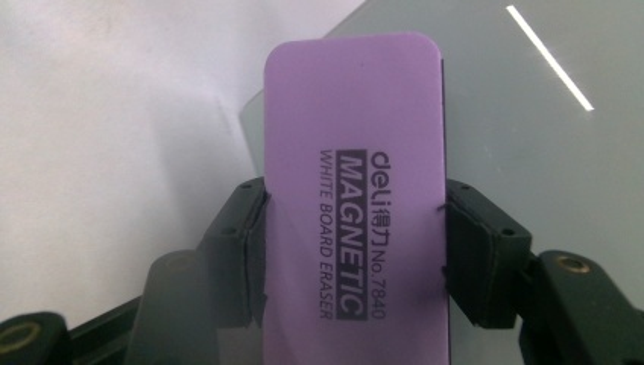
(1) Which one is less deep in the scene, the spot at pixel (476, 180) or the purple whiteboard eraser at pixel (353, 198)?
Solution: purple whiteboard eraser at pixel (353, 198)
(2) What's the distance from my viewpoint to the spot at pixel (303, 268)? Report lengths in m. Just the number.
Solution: 0.080
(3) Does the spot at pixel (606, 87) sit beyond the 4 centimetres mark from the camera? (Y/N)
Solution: Y
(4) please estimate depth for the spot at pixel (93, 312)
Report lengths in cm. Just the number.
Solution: 10.4
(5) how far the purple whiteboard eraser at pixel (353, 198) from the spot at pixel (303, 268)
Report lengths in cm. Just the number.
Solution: 2.1
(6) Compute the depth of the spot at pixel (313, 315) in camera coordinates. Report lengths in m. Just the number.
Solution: 0.080
